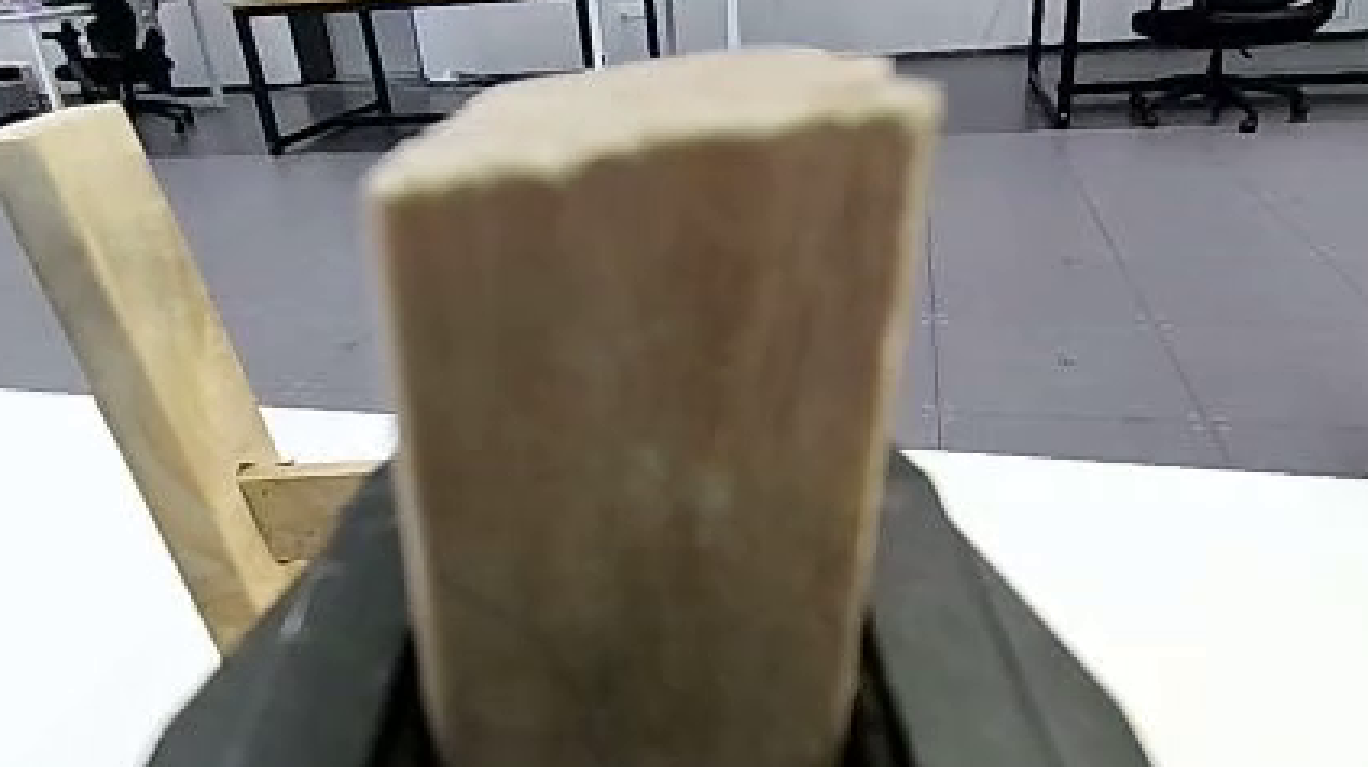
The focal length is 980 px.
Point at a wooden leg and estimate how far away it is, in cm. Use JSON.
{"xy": [684, 629], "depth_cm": 5.8}
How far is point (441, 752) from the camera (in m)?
0.061
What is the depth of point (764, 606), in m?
0.058
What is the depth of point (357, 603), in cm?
6.6
